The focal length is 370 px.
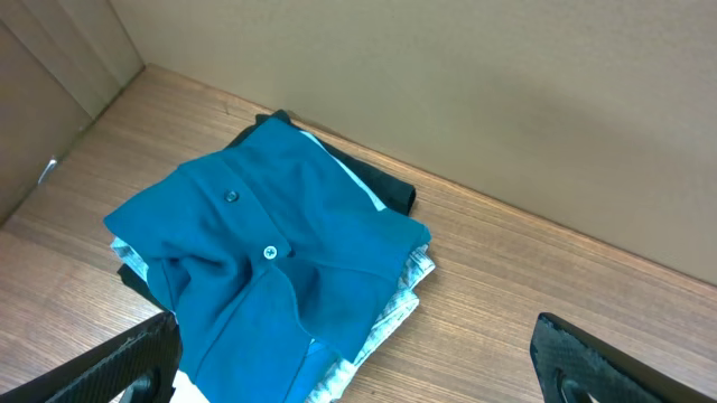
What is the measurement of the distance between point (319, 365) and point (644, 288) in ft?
1.416

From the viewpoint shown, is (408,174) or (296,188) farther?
(408,174)

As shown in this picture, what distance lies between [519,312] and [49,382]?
45.4 cm

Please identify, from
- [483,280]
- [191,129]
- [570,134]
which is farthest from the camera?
[191,129]

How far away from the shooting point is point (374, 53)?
13.84 inches

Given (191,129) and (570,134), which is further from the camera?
(191,129)

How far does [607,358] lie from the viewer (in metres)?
0.069

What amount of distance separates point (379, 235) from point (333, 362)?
114 millimetres

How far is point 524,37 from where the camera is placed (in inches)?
10.93

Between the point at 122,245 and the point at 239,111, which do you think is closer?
the point at 122,245

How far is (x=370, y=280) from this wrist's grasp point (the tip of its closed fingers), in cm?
22.2

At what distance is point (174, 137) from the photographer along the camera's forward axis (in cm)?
48.4

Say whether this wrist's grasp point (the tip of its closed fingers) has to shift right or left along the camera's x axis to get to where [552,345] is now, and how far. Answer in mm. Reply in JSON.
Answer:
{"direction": "right", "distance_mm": 47}

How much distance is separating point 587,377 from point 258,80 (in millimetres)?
472

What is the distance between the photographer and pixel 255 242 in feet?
1.034

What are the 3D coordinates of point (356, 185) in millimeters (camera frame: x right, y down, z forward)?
(-3, -18, 384)

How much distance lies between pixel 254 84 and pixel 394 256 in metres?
0.304

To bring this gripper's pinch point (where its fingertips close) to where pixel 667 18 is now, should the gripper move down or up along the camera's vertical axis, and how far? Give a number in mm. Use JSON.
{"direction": "up", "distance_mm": 151}

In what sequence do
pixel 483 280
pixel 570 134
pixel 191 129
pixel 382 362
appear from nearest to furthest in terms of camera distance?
pixel 570 134
pixel 382 362
pixel 483 280
pixel 191 129

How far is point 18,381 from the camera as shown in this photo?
360 millimetres

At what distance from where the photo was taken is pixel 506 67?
308mm

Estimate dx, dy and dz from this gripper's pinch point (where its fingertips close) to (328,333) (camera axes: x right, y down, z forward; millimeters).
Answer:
(-23, 68, 188)

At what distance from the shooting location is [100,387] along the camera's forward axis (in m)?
0.067

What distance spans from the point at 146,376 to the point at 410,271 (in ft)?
1.001

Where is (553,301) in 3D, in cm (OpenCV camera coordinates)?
(23.7, 12.1, 43.9)

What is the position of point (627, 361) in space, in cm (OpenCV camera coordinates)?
(5.1, 3.0, 6.8)

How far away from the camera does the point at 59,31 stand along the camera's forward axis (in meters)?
0.407
